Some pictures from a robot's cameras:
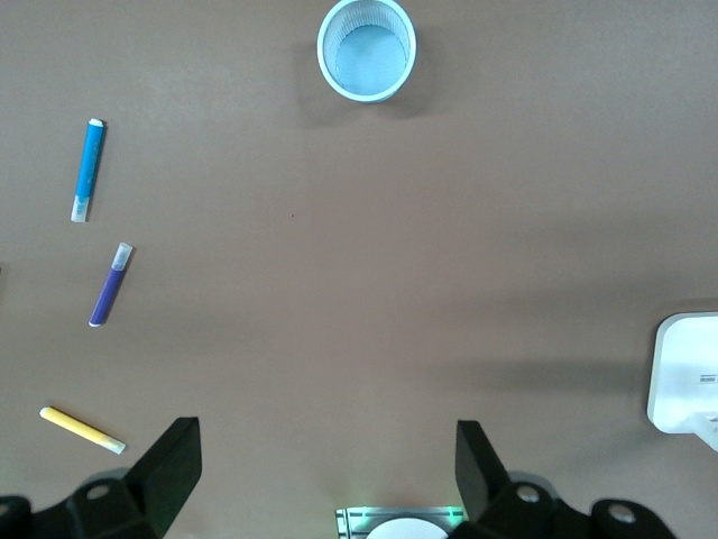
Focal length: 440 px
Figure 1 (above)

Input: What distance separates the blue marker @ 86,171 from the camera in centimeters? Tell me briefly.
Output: About 53.7 cm from the camera.
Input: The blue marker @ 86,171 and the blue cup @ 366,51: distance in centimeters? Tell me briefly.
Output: Approximately 37.2 cm.
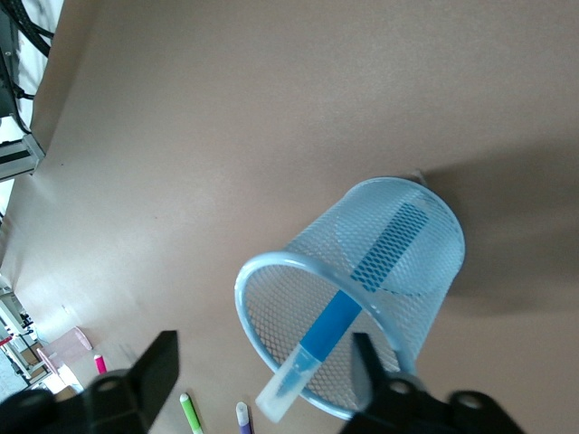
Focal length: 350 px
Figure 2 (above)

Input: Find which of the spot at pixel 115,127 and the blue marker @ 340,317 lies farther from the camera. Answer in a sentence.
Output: It's the spot at pixel 115,127.
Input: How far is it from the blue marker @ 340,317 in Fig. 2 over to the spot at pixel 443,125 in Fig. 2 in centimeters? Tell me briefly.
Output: 10.7 cm or so.
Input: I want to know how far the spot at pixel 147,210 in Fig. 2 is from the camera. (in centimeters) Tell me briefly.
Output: About 40.1 cm.
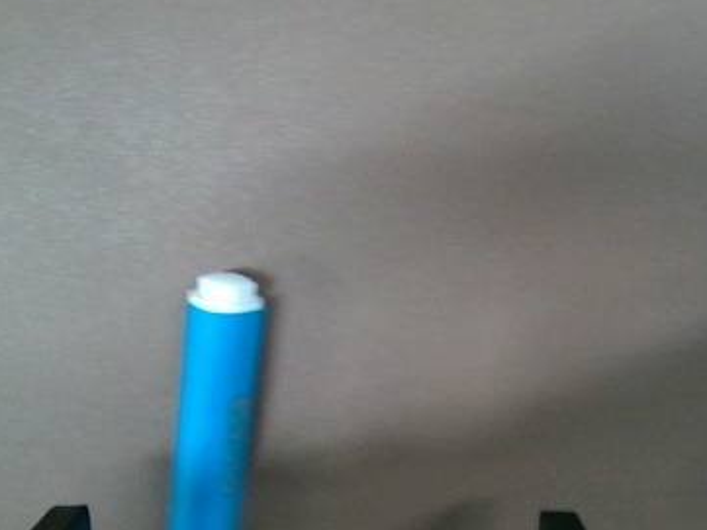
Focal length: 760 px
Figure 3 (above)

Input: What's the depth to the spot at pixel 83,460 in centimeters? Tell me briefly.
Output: 18.2 cm from the camera.
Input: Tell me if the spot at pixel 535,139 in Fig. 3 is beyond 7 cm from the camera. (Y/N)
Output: Y
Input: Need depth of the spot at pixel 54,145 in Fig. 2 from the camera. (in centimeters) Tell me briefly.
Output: Estimated at 47.8 cm.
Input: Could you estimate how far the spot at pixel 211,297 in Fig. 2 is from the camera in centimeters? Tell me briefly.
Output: Roughly 40.2 cm from the viewpoint.
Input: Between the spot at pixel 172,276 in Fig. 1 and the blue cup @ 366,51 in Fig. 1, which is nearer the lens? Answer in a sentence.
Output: The blue cup @ 366,51 in Fig. 1 is closest.
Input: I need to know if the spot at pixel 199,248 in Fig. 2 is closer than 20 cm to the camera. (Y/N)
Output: N
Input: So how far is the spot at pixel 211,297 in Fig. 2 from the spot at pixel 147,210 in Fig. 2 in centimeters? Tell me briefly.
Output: Estimated: 12.5 cm.
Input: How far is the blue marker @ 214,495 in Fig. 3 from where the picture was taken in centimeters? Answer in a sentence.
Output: That's 17.1 cm.
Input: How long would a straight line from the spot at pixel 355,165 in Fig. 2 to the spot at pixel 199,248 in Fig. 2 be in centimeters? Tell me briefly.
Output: Roughly 21.5 cm in a straight line.
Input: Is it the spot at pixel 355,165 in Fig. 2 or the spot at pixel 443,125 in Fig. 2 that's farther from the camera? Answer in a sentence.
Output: It's the spot at pixel 355,165 in Fig. 2.
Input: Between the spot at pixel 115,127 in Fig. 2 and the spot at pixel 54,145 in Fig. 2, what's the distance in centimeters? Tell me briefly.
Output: Just about 18.5 cm.
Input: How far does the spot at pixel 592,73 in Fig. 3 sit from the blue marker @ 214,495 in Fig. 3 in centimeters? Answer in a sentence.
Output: The distance is about 12.3 cm.
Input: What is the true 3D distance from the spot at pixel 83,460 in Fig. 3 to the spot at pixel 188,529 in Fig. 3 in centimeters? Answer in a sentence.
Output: That's roughly 3.1 cm.
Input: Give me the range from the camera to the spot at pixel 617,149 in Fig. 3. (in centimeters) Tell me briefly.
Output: About 15.6 cm.
